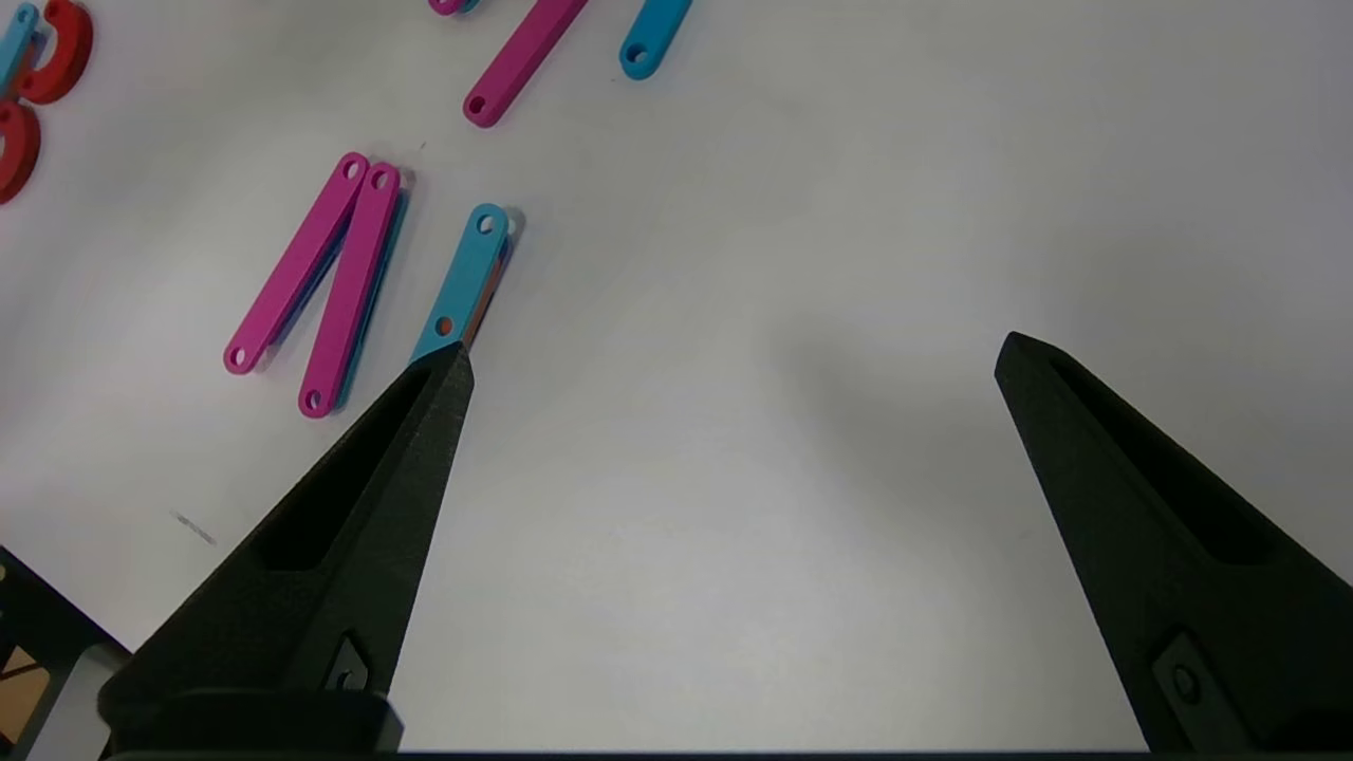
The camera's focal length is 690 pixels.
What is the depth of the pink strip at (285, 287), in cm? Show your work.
Physical size ~ 12.8 cm
Endpoints: (234, 373), (364, 157)
Size in the image = sqrt((364 - 234)**2 + (373 - 157)**2) = 252 px
Distance from the camera = focal length * physical size / size in the image = 690 * 12.8 / 252 = 35.0 cm
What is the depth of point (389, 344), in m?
0.335
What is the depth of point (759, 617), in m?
0.261
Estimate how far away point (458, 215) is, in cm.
33.4
